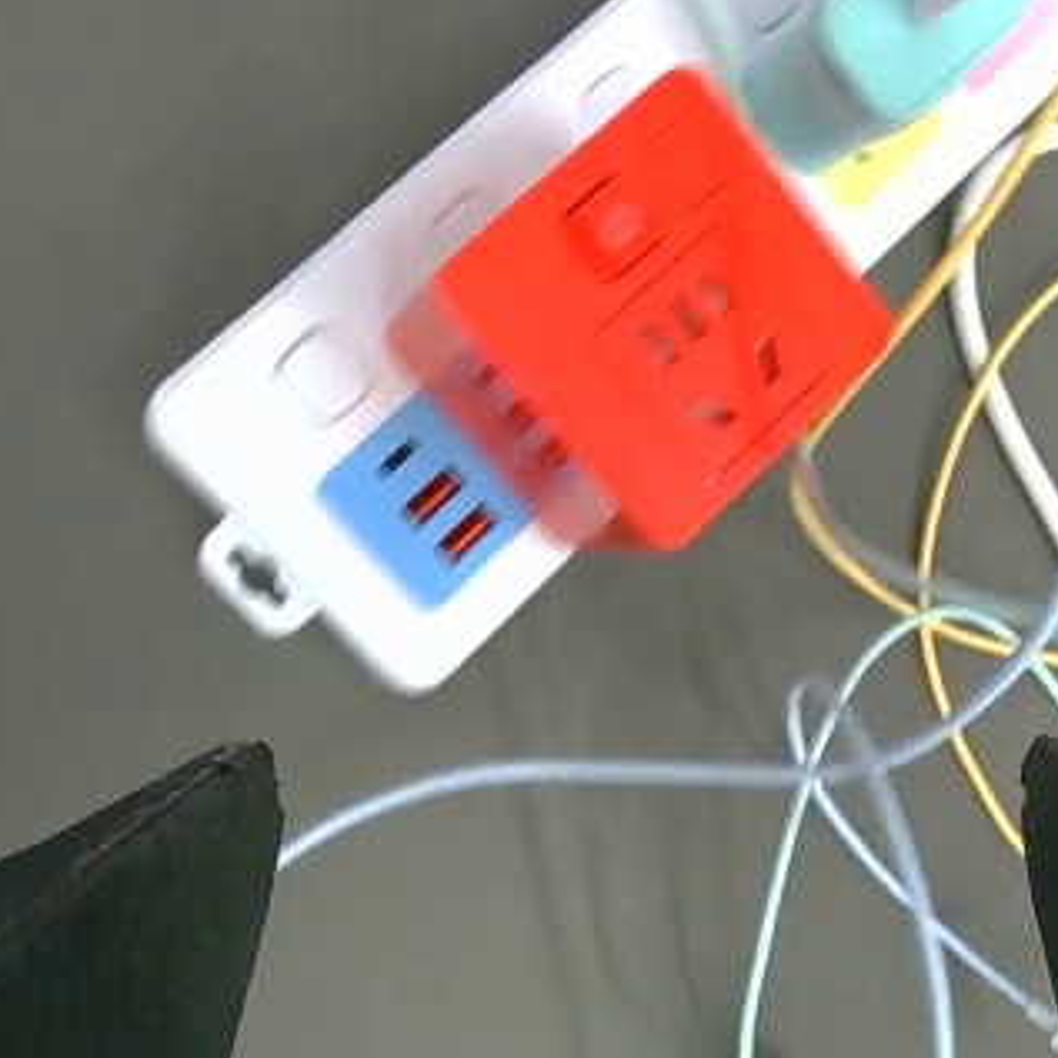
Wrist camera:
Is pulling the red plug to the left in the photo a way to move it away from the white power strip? no
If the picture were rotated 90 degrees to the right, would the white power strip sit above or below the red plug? above
